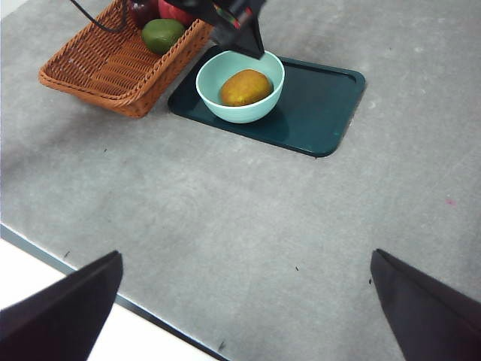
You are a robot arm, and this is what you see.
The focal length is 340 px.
<question>How far must I translate sideways so my jaws align with the plate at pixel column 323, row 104, in centimeters? A rough figure will do.</question>
<answer>Right: 11 cm</answer>
<question>How far forward is the golden oval fruit, measured from the fingertips along where the gripper points, in centimeters? A rough figure will do.</question>
<answer>Around 37 cm</answer>
<question>From the hand camera, give the golden oval fruit's vertical offset from the gripper centerline. (Unit: centimeters) A rough figure will do.</question>
<answer>Up: 2 cm</answer>
<question>Give me the depth of the bowl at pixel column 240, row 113. (Unit: centimeters) A rough figure will do.</question>
<answer>Around 43 cm</answer>
<question>How far forward along the tool axis does the plate sit relative to the gripper's fingertips, in centimeters? A rough figure will do.</question>
<answer>Around 38 cm</answer>
